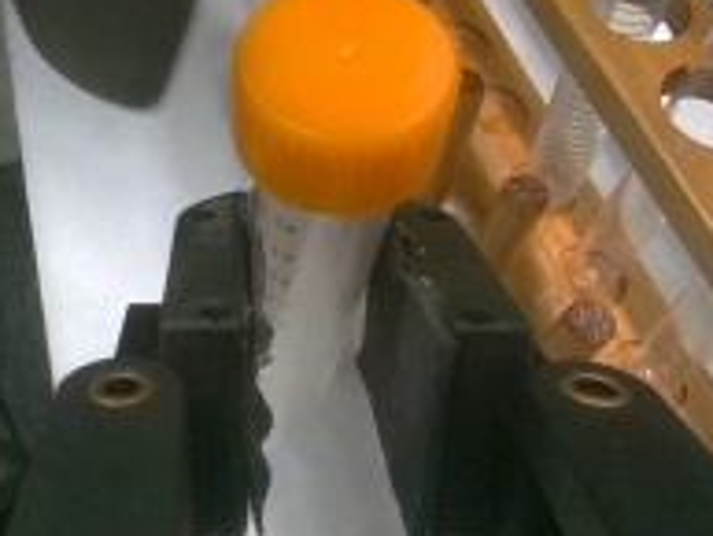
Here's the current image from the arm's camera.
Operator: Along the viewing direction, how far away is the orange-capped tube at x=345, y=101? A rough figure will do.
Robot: roughly 57 mm
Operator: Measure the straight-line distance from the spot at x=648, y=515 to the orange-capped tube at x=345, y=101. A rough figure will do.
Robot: roughly 35 mm
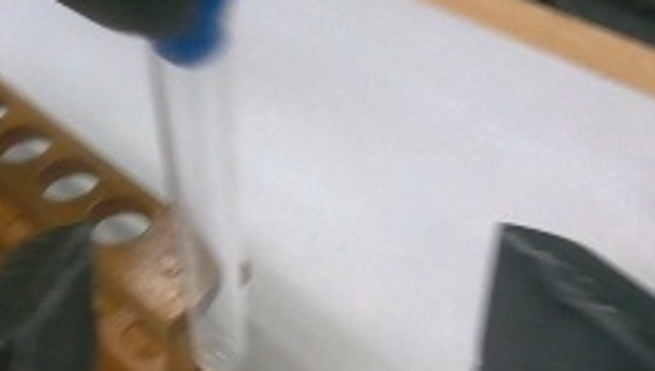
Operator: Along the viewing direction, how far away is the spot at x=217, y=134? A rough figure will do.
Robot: roughly 119 mm
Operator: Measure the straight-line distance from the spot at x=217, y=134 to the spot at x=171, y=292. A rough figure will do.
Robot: roughly 96 mm
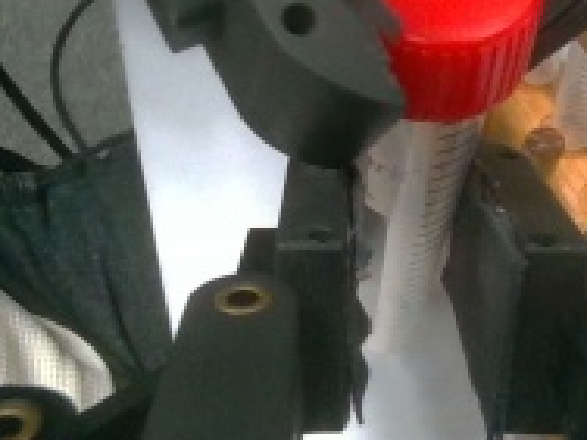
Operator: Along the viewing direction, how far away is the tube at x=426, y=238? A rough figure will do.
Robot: roughly 90 mm
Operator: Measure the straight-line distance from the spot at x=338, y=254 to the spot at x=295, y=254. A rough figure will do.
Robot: roughly 5 mm
